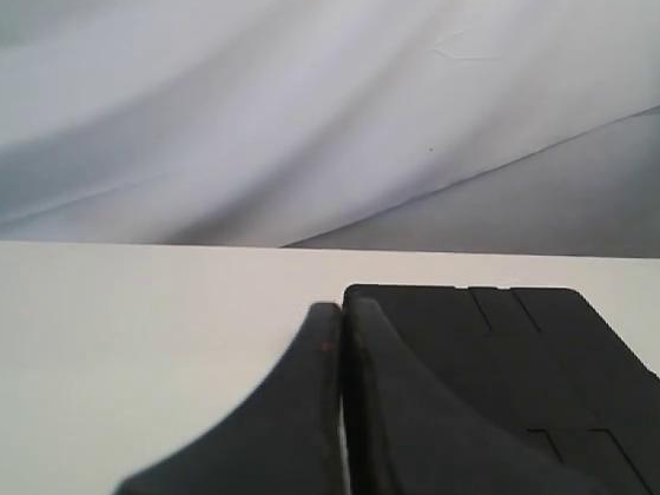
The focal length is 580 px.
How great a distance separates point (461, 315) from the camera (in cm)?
47.6

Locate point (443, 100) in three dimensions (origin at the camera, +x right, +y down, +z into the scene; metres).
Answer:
(0.177, -0.228, 0.886)

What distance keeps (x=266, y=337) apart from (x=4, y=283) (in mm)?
295

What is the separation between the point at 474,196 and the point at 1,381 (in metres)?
0.727

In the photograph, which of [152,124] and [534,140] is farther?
[534,140]

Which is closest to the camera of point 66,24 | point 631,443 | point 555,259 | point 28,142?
point 631,443

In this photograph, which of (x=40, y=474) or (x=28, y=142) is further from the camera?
(x=28, y=142)

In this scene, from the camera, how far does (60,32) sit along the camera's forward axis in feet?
2.606

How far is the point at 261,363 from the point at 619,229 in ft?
2.507

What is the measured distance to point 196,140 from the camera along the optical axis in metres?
0.877

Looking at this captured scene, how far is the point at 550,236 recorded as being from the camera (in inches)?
39.67

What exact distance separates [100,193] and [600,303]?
711mm

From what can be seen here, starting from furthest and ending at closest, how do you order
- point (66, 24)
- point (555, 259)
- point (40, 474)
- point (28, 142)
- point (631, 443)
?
point (28, 142) > point (66, 24) > point (555, 259) > point (40, 474) > point (631, 443)

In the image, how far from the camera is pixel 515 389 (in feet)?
1.281

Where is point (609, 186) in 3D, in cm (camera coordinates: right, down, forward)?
(46.9, -10.2, 96.7)

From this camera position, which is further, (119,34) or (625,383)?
(119,34)

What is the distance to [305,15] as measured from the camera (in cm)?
81.9

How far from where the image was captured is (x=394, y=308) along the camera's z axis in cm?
48.6

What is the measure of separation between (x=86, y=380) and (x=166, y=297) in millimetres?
137

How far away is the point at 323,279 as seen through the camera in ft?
2.105

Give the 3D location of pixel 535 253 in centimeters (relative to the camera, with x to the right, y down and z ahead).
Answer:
(36.2, 1.1, 102.2)

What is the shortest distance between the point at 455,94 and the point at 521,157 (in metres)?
0.157

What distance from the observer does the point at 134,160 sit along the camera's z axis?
0.880 meters
